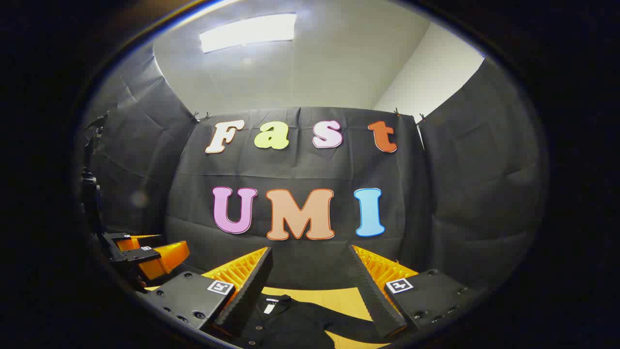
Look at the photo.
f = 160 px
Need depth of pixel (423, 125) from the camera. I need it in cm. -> 100.7 cm, roughly.
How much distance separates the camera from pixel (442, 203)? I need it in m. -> 0.773 m.
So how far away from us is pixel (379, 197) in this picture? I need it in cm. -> Roughly 83.2 cm.
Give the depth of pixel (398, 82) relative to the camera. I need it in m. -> The depth is 1.445 m.
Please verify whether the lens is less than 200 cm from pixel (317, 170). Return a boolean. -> True
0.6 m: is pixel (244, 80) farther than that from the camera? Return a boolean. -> True
